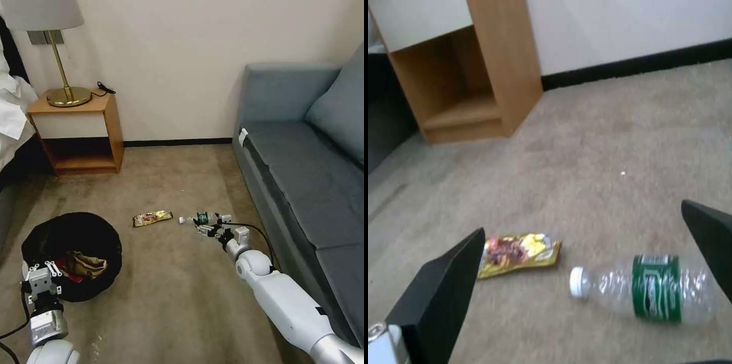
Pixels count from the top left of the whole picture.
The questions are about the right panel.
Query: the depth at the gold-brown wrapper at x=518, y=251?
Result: Around 44.2 centimeters.
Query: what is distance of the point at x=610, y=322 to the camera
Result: Around 32.5 centimeters.
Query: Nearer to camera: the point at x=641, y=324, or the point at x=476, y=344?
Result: The point at x=641, y=324.
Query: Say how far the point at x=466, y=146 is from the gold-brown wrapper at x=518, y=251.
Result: Around 53.2 centimeters.
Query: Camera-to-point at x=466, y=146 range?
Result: Around 88.2 centimeters.
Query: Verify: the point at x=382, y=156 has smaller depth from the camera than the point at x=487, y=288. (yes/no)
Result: No.
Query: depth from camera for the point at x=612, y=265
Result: Around 38.4 centimeters.
